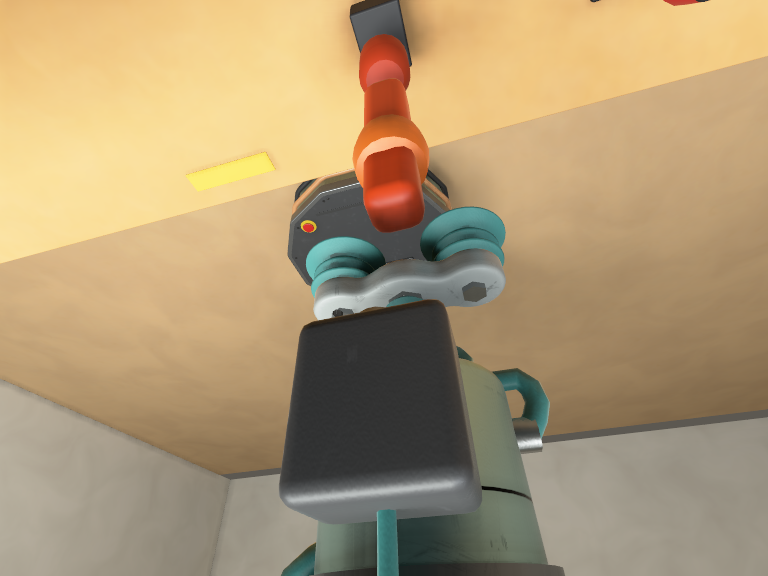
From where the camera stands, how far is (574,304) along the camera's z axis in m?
1.934

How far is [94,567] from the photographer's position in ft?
8.672

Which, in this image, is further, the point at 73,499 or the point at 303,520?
the point at 303,520

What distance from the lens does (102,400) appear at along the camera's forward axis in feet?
8.549

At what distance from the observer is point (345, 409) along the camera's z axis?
0.066m

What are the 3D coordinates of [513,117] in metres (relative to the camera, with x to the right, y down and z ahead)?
(0.133, -0.174, 0.392)

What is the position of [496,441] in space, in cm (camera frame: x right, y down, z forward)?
(2.5, 3.4, 8.6)

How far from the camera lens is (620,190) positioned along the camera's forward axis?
4.629 feet

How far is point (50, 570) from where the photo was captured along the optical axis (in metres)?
2.390

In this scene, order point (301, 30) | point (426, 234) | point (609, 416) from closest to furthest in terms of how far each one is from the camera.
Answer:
point (426, 234) → point (301, 30) → point (609, 416)

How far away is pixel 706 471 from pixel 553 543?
4.492ft

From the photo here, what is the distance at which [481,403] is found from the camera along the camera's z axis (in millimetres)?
90

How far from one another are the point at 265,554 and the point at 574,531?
275.5 cm

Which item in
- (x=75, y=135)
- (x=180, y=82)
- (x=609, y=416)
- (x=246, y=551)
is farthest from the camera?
(x=246, y=551)

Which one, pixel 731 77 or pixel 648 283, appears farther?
pixel 648 283

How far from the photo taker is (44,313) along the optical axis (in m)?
1.865

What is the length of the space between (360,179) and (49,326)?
2.447 meters

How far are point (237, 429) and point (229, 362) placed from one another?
109.2cm

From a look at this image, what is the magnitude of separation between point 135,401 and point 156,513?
1.254m

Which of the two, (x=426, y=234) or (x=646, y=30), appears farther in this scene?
(x=646, y=30)

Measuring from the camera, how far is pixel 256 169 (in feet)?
1.398

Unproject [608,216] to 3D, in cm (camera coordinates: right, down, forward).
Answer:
(88.2, -28.1, 150.4)

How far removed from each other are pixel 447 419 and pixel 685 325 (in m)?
2.639
